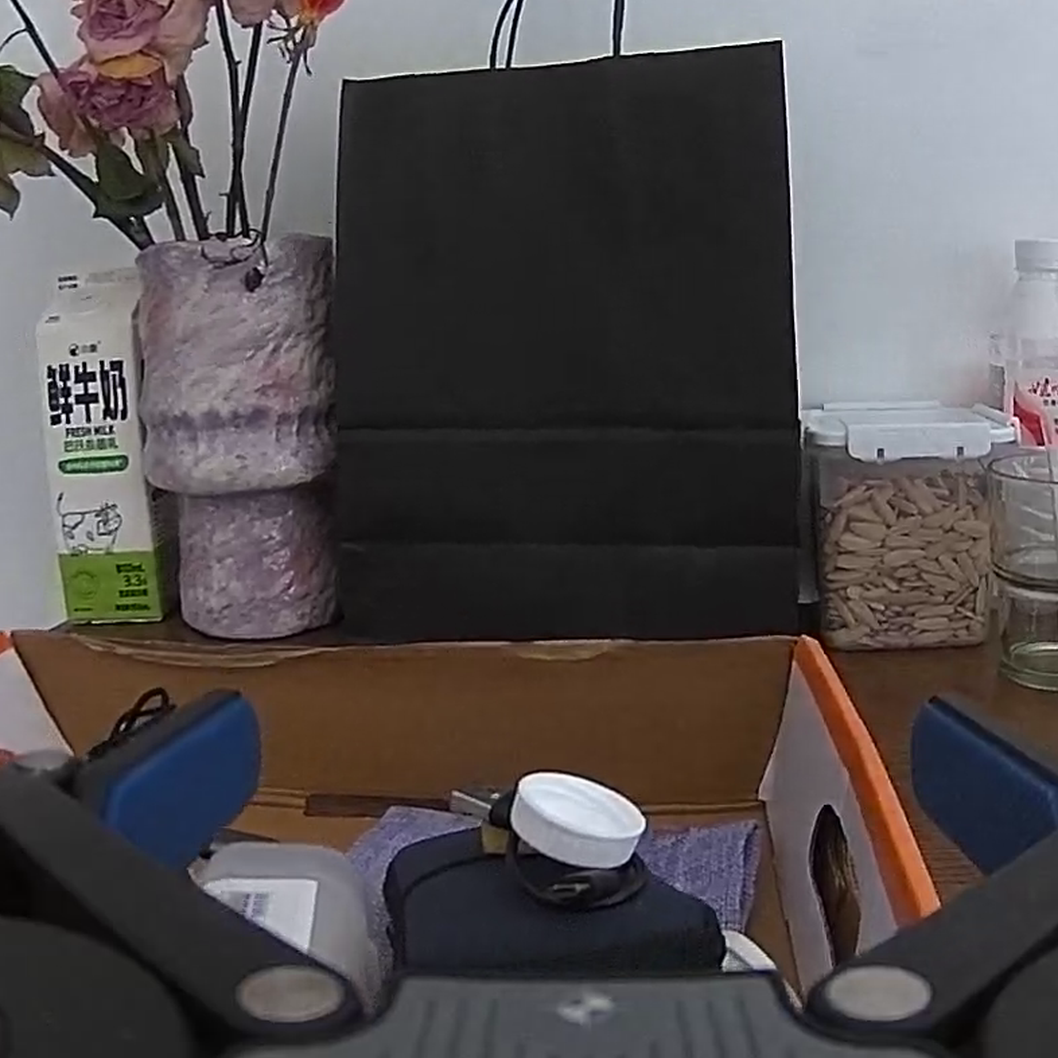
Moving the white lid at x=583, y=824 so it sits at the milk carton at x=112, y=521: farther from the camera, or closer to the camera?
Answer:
farther
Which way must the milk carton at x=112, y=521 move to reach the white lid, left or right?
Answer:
right
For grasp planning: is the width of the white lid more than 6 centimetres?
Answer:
nope
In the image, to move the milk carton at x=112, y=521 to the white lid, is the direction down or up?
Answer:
down
